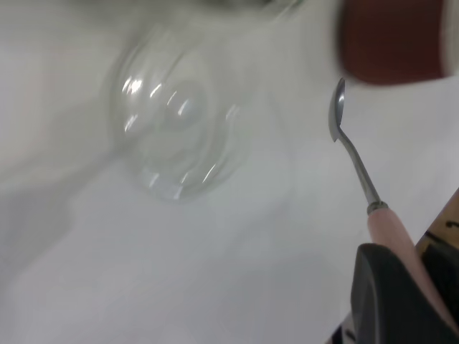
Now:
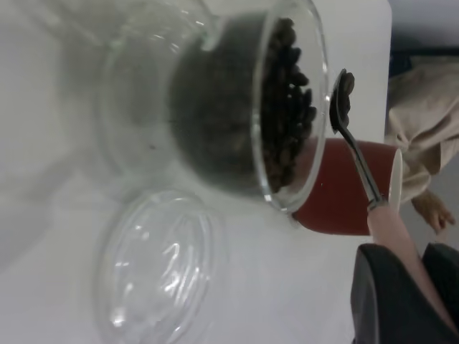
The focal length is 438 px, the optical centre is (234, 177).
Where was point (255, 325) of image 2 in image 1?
[306, 188]
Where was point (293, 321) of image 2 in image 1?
[355, 187]
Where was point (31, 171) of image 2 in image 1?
[24, 33]
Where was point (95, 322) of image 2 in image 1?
[122, 171]
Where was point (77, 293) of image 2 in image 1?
[98, 145]
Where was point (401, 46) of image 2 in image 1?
out of view
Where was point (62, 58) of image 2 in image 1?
out of view
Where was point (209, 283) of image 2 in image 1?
[243, 144]
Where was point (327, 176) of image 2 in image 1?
[368, 27]
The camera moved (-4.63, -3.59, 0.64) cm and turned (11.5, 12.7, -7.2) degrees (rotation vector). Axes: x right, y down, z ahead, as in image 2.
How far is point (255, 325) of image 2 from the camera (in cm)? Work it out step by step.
In image 1: (306, 188)
Lens distortion: small
Corrected for the turn = (306, 188) rotated by (-11.5, -12.7, 7.2) degrees = (201, 280)
Disparity in x = 201 - 255 = -54 px
Pixels from centre = 201 - 234 = -33 px
Depth = (focal length × move right - pixels from centre × move ahead) / disparity = (438 × (-4.63) - (-33) × 0.64) / (-54) = (-2027.94 - (-21.12)) / (-54) = -2006.82 / (-54) = 37.2 cm
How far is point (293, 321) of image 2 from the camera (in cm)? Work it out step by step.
In image 1: (355, 187)
Lens distortion: small
Corrected for the turn = (355, 187) rotated by (-11.5, -12.7, 7.2) degrees = (249, 284)
Disparity in x = 249 - 293 = -44 px
Pixels from centre = 249 - 234 = 15 px
Depth = (focal length × move right - pixels from centre × move ahead) / disparity = (438 × (-4.63) - 15 × 0.64) / (-44) = (-2027.94 - 9.6) / (-44) = -2037.54 / (-44) = 46.3 cm
